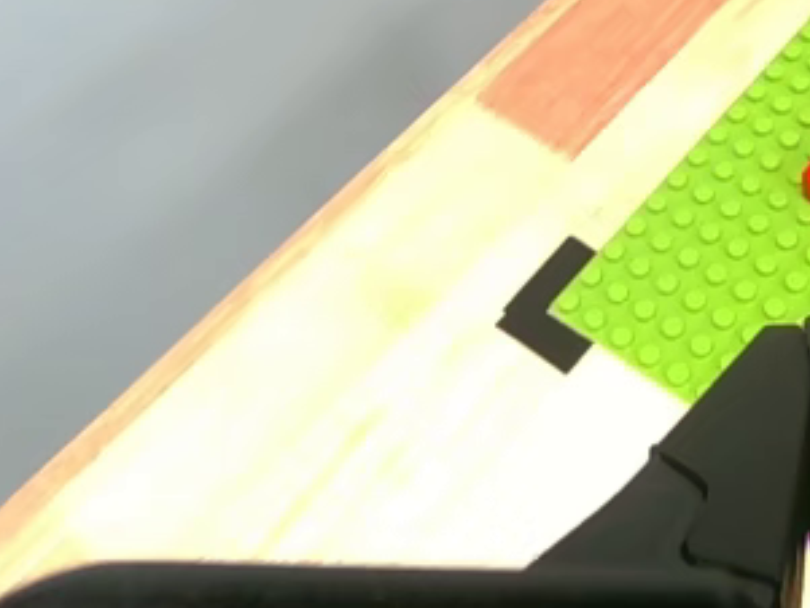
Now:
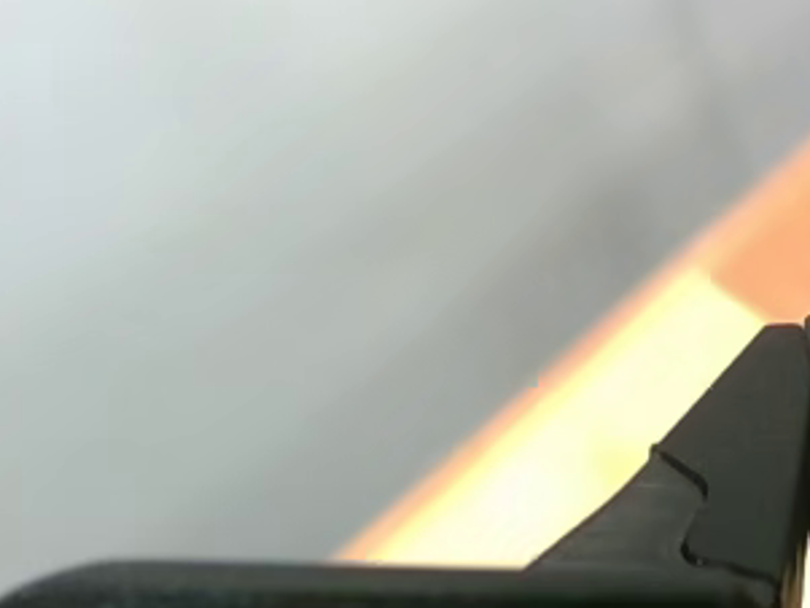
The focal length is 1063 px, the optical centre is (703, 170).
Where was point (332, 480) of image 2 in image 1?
[122, 355]
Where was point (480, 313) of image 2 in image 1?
[267, 169]
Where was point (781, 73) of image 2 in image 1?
out of view
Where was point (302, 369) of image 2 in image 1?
[71, 243]
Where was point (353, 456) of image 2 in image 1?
[143, 328]
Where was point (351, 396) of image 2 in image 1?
[132, 267]
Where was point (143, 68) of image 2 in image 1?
out of view
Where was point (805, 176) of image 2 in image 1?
out of view
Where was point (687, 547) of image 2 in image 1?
on the gripper
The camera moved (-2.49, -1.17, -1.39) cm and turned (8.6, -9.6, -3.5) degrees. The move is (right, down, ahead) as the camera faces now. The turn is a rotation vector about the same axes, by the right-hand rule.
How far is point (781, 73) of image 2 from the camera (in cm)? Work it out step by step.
Match in image 1: out of view, so can't triangulate
Depth by eye ≈ 142.8 cm
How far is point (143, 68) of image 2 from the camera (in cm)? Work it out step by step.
Match in image 1: out of view, so can't triangulate
Depth by eye ≈ 88.0 cm
